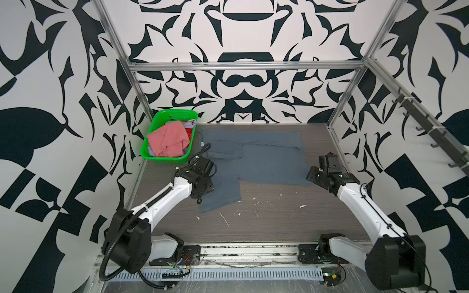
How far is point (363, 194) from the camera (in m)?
0.527
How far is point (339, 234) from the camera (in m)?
0.685
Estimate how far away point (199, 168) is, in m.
0.680
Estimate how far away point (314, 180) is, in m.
0.772
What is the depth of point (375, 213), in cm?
47.2
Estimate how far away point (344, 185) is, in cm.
56.4
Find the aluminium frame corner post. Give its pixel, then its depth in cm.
(335, 116), 120.2 cm
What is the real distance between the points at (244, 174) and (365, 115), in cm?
69.9
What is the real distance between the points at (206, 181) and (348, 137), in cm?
88.5
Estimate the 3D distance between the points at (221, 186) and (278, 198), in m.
0.290
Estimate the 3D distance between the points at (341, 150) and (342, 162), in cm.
12.2
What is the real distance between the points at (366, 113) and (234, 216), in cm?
84.8
